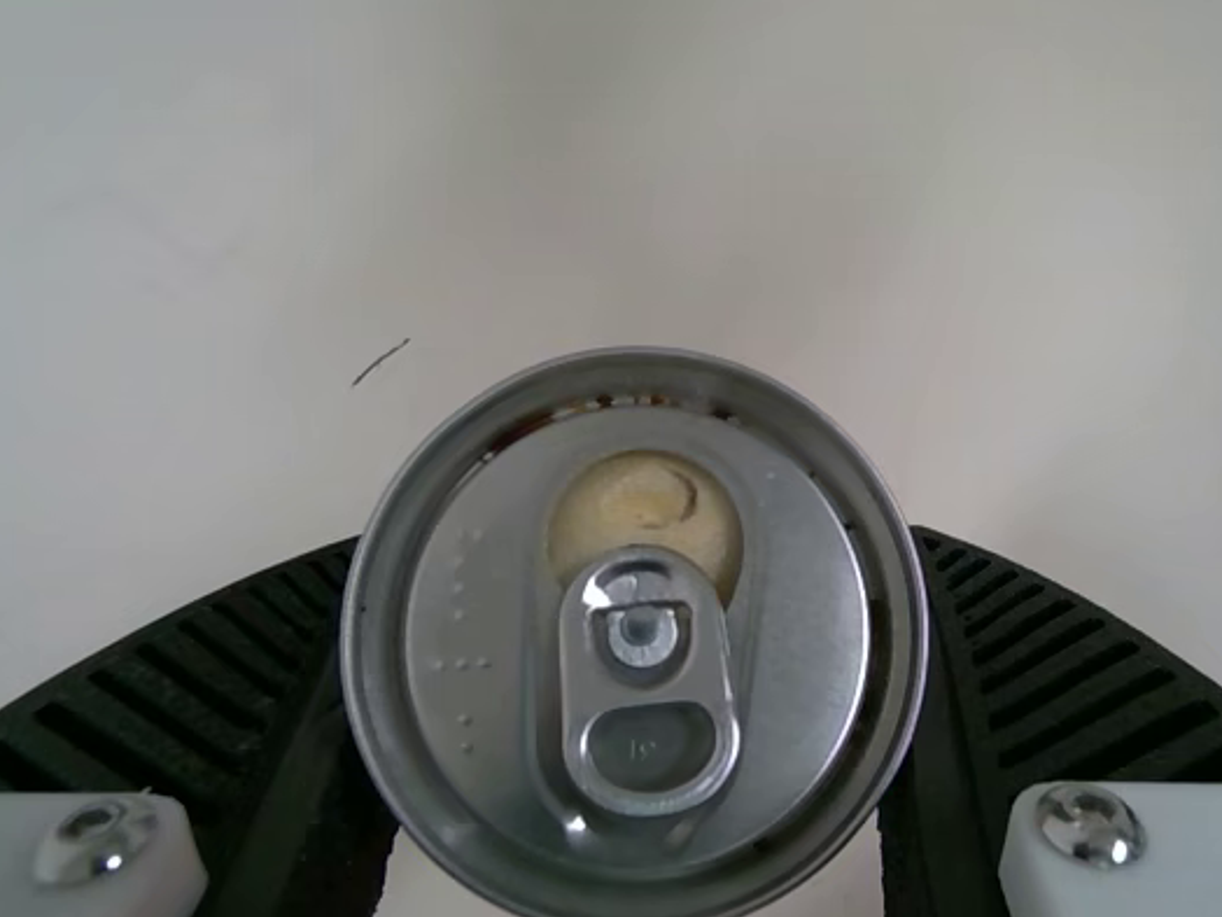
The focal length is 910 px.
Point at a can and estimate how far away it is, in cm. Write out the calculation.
Pixel: (635, 614)
Edges: (341, 641), (924, 641)
Apparent size = 924 − 341 = 583 px
Physical size ≈ 6.0 cm
Distance from the camera = focal length × physical size / apparent size = 910 × 6.0 / 583 = 9.4 cm
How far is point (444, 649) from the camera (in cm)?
9.4
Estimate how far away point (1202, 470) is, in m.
0.288
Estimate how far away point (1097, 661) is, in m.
0.093
